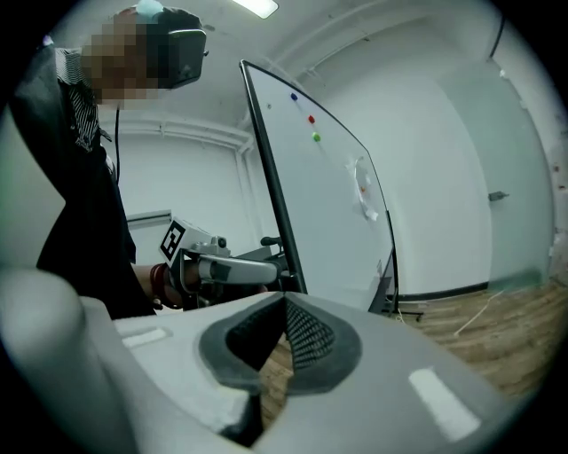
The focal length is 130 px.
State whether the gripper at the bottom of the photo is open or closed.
The gripper looks closed or nearly so, with its dark fingertips meeting at the far end.
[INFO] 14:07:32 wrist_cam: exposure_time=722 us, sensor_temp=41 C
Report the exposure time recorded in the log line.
The log line gives an exposure time of 722 us.
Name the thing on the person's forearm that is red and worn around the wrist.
It looks like a red bracelet or wristband.
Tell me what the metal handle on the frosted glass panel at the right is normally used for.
It is normally used for opening and closing the door.
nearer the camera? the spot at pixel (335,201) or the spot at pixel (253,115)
the spot at pixel (253,115)
